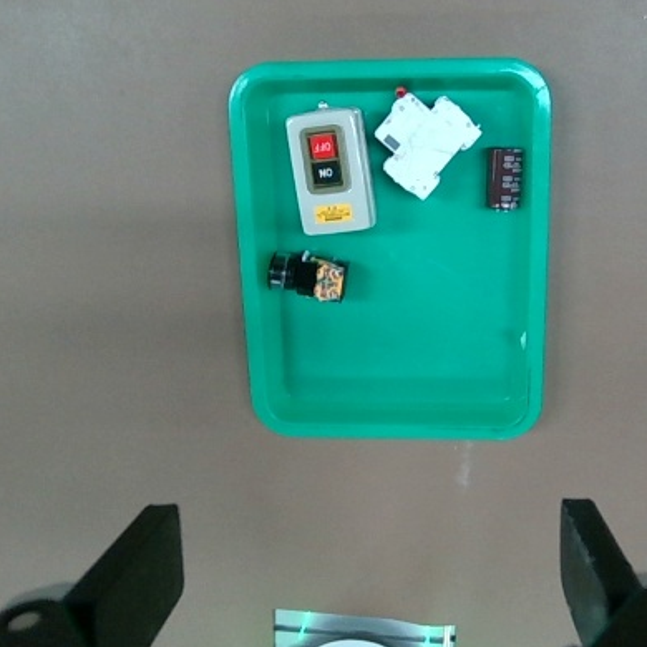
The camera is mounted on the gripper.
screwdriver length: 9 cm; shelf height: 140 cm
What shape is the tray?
The tray is a rectangle with rounded corners.
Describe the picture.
A green tray on a brownish surface holds a grey on/off switch box, a white electrical part, a dark cylindrical component and a black push-button-like part, with two black gripper jaws at the bottom.
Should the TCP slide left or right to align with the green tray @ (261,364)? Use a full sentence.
Relative to the end effector, the green tray @ (261,364) falls on the left.
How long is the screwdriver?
The screwdriver is 9 cm long.
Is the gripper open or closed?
The gripper is open, with its two jaws wide apart.
